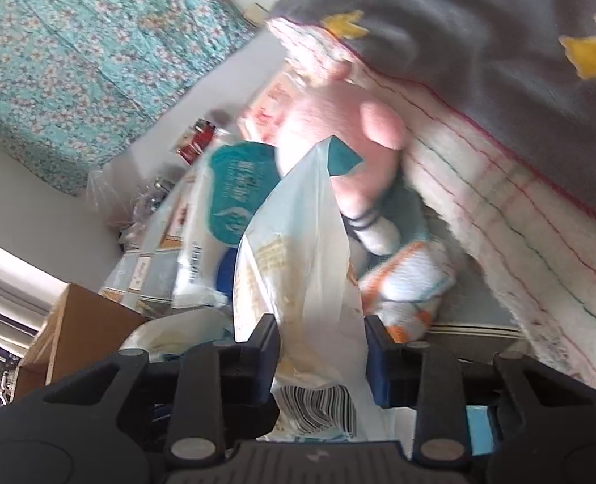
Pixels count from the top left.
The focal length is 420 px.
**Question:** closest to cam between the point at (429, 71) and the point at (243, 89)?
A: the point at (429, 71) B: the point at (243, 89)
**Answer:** A: the point at (429, 71)

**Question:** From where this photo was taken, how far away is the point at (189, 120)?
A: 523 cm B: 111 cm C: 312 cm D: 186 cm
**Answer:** D: 186 cm

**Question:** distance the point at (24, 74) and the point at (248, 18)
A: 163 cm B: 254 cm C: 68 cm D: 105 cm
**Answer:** D: 105 cm

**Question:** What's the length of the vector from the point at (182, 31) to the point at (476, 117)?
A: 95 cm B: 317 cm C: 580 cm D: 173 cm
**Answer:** D: 173 cm

